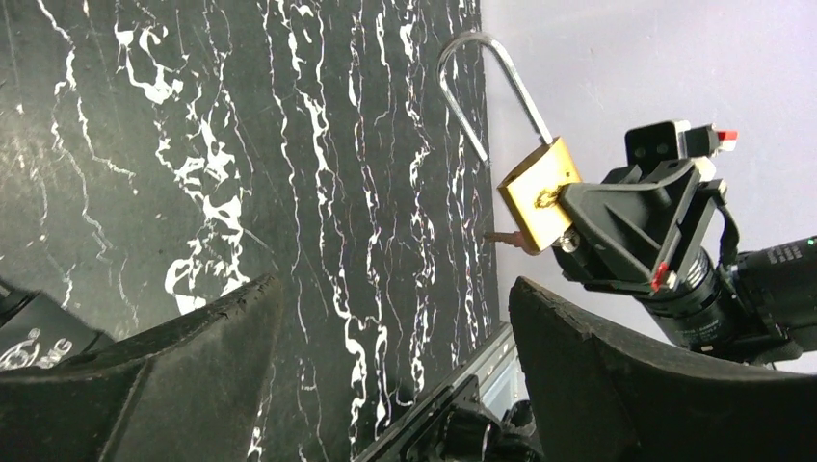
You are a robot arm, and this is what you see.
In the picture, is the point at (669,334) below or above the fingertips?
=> below
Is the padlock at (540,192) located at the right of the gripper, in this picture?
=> yes
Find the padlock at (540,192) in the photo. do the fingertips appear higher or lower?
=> lower
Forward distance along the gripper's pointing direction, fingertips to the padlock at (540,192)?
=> about 8.7 centimeters
